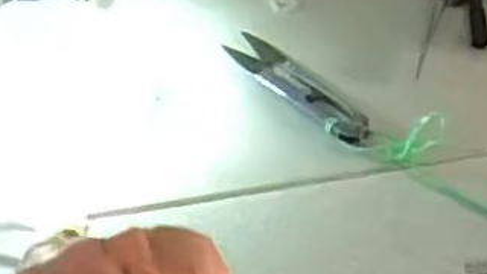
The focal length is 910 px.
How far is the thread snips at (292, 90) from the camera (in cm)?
46.0
